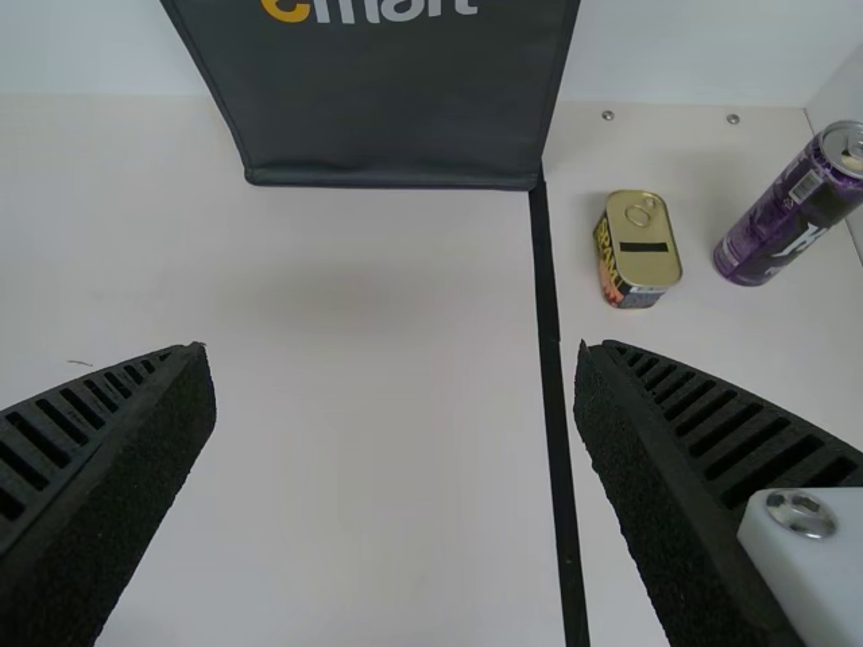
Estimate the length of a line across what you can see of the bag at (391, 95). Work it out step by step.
True size ≈ 29.3 cm
Edges: (213, 95), (556, 95)
Size in the image = 556 − 213 = 343 px
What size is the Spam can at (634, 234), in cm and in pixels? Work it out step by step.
True size ≈ 10.9 cm
Edges: (628, 190), (645, 306)
Size in the image = √((645 − 628)² + (306 − 190)²) = 117 px
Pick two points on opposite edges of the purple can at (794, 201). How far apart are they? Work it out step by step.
True size ≈ 5.1 cm
Edges: (776, 182), (824, 231)
Size in the image = √((824 − 776)² + (231 − 182)²) = 69 px
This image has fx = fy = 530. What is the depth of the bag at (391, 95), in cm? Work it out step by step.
Distance = focal length × true size / size in the image = 530 × 29.3 / 343 = 45.3 cm
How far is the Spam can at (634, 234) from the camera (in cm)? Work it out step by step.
Distance = focal length × true size / size in the image = 530 × 10.9 / 117 = 49.4 cm
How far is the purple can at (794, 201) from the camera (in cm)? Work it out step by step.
Distance = focal length × true size / size in the image = 530 × 5.1 / 69 = 39.2 cm
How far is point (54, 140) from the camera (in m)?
0.571
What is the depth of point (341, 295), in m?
0.493
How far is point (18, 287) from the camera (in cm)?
49.3
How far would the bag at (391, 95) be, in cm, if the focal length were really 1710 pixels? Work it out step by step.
Distance = focal length × true size / size in the image = 1710 × 29.3 / 343 = 146.1 cm
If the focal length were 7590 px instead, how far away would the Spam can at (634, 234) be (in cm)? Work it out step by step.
Distance = focal length × true size / size in the image = 7590 × 10.9 / 117 = 707.1 cm
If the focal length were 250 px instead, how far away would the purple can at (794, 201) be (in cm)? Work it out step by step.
Distance = focal length × true size / size in the image = 250 × 5.1 / 69 = 18.5 cm
